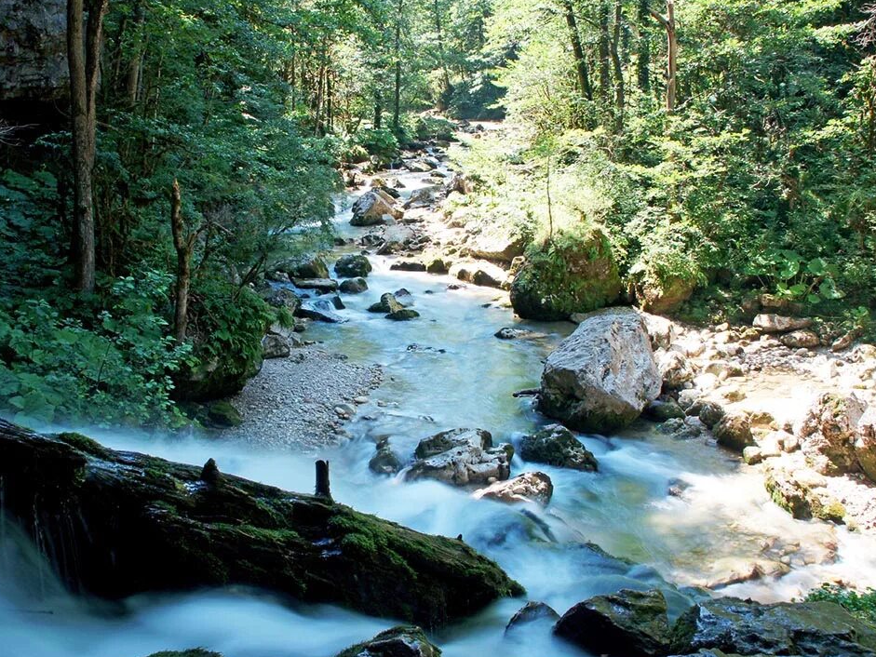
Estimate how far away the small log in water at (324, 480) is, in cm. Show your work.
Endpoints: (323, 459), (323, 498)
Actual span ≈ 30.6 cm
Span in pixels = 498 − 459 = 39 px
Focal length ≈ 700 px
Distance from the camera = focal length × actual span / span in pixels = 700 × 30.6 / 39 = 549.2 cm
